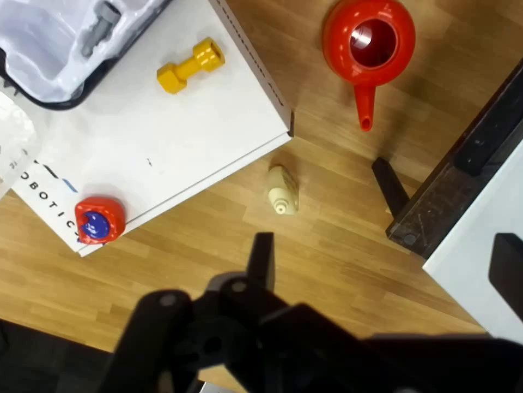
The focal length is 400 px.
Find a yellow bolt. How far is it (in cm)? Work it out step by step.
Position in the image: (207, 59)
Edge pixels: (161, 84), (219, 48)
Span in the image = √((219 - 161)² + (84 - 48)²) = 68 px
Real span ≈ 7.0 cm
Distance from the camera = focal length × real span / span in the image = 400 × 7.0 / 68 = 41.2 cm
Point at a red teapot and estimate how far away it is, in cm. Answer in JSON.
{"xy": [369, 34], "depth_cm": 45.2}
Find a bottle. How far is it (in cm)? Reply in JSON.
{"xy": [281, 183], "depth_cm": 53.3}
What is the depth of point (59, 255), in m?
0.657
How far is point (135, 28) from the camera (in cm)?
36.6
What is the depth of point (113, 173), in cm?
47.4
